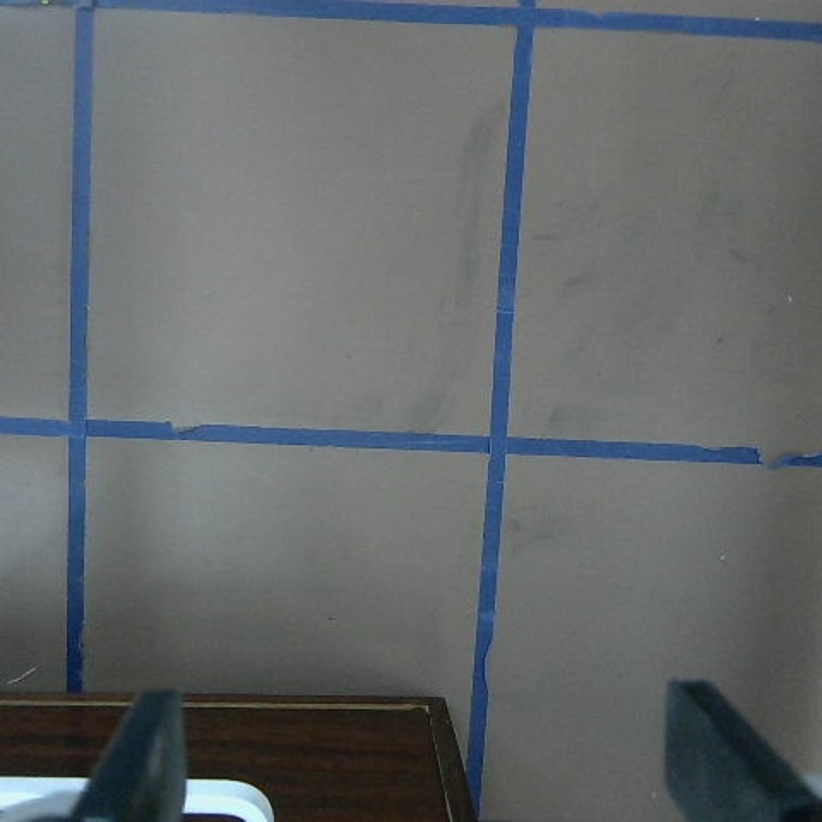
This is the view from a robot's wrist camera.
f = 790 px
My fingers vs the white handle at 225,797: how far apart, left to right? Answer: Left by 6.6 cm
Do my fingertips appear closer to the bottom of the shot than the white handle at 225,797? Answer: No
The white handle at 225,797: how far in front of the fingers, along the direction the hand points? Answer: Roughly 14.3 cm
